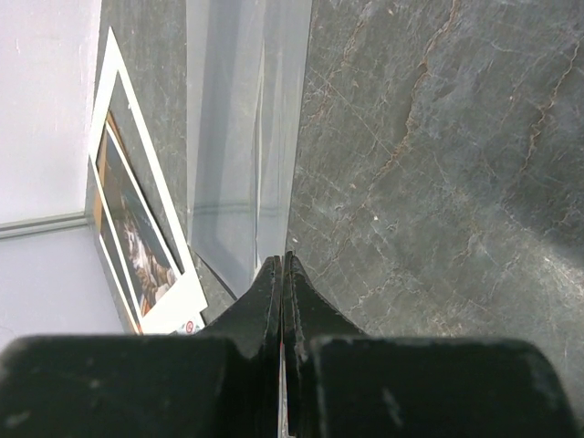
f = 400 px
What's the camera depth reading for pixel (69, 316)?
It's 33.0 inches away.
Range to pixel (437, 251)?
That's 7.8 inches.
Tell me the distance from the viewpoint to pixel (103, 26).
Depth: 21.9 inches.
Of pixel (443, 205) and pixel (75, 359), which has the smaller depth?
It looks like pixel (75, 359) is nearer.
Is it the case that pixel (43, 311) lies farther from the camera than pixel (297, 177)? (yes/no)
Yes.
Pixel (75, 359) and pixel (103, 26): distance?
Roughly 25.5 inches.
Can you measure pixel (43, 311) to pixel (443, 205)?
35.3 inches or so.
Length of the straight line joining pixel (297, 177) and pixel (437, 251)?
I'd say 4.5 inches.
